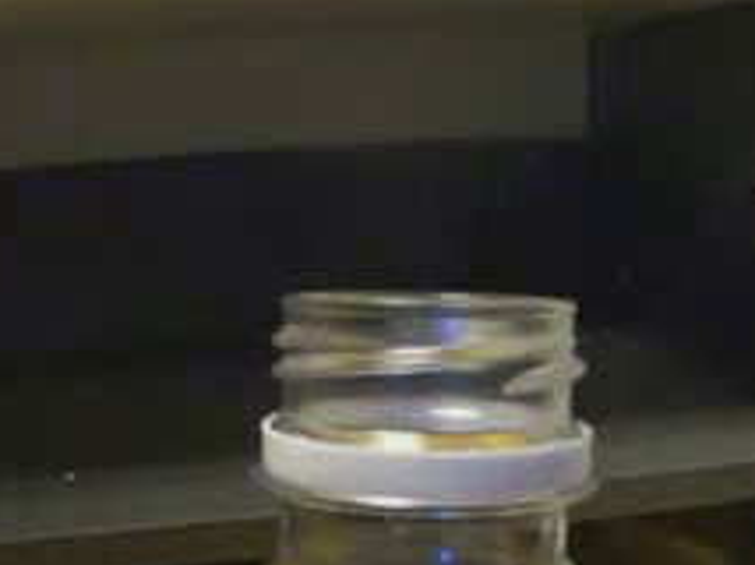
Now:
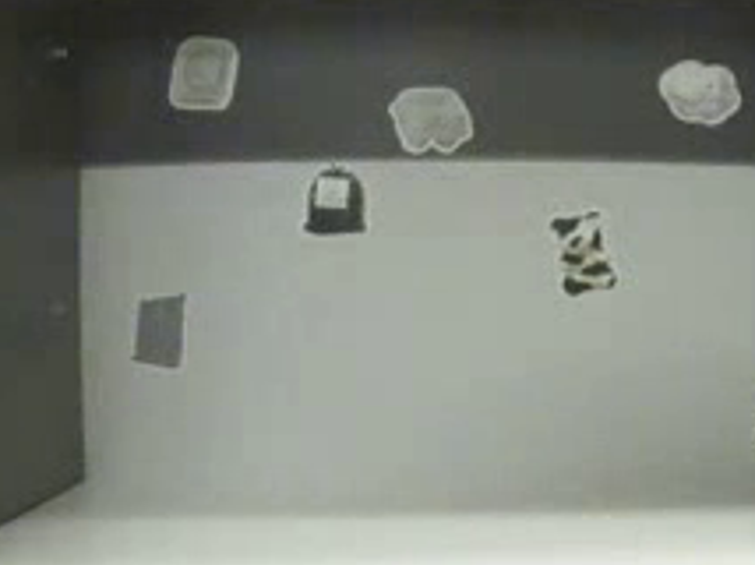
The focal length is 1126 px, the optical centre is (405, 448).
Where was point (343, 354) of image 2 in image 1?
out of view
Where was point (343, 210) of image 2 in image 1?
out of view
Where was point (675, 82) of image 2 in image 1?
out of view
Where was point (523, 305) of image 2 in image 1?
out of view
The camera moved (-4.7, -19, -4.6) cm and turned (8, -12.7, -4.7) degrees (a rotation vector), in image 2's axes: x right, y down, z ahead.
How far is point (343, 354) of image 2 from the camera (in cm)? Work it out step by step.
Same point in image 1: out of view, so can't triangulate
Depth: about 63.6 cm
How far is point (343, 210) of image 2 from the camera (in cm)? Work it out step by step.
Same point in image 1: out of view, so can't triangulate
Depth: about 62.4 cm
